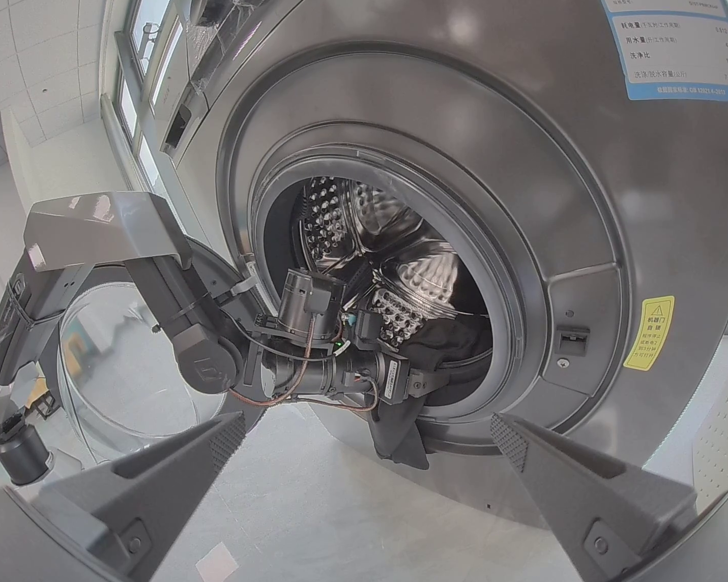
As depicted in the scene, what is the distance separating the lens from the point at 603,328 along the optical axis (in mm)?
126

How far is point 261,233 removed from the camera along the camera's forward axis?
11.72 inches

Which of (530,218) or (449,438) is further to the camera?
(449,438)

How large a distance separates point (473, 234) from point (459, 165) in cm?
4.2

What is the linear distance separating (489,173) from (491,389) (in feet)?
0.58

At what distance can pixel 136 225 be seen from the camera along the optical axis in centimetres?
17.0

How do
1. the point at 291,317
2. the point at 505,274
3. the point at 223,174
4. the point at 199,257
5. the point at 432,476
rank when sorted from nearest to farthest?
the point at 505,274 → the point at 291,317 → the point at 223,174 → the point at 199,257 → the point at 432,476

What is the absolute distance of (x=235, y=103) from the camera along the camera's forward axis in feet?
0.63

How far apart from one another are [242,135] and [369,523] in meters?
0.69

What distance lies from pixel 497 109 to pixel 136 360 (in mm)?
528

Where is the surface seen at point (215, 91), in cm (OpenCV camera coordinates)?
(-14.2, -19.2, 19.3)

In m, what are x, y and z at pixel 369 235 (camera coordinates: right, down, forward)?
(0.014, -0.134, 0.621)

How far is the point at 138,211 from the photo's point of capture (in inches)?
6.73

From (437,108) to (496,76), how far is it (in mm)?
36

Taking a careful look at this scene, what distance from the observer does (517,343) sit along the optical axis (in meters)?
0.17

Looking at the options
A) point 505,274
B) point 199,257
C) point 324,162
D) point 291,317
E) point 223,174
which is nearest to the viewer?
point 505,274

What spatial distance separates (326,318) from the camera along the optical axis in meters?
0.24

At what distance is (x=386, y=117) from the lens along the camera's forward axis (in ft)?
0.46

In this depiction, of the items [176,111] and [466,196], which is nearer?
[466,196]

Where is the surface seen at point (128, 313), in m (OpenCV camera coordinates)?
(-0.351, 0.036, 0.312)

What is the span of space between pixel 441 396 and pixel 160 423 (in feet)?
1.57

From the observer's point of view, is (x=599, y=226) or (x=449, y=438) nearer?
(x=599, y=226)

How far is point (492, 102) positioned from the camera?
0.334ft
